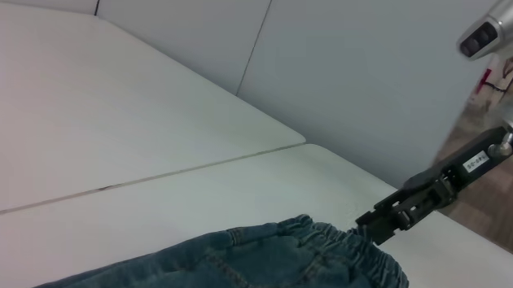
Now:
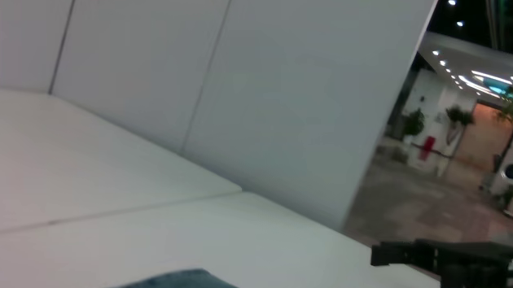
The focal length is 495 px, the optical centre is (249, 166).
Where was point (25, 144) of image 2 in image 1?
[72, 83]
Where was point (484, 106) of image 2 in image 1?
out of view
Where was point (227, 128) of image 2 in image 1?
[291, 68]
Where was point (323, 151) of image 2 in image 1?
[402, 101]
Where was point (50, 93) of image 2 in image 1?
[95, 15]
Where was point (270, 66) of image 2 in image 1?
out of view
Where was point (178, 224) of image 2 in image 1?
[245, 190]
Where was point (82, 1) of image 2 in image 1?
out of view
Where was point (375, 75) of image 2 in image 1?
[477, 13]
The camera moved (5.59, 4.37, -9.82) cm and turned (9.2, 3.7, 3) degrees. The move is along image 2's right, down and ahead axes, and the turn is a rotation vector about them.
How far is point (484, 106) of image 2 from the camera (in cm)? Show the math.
In image 1: out of view, so can't triangulate
Estimated depth ≈ 461.5 cm
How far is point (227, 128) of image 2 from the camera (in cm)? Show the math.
In image 1: (291, 68)
Lens distortion: small
With the camera's turn undone = (291, 68) rotated by (-9.2, -3.7, -3) degrees = (255, 148)
Disparity in x = 255 - 227 = 28 px
Pixels from centre = 255 - 249 = 6 px
Depth = (focal length · move right - pixels from centre · move ahead) / disparity = (495 · 5.59 - 6 · (-9.82)) / 28 = (2767.05 - (-58.92)) / 28 = 2825.97 / 28 = 100.9 cm
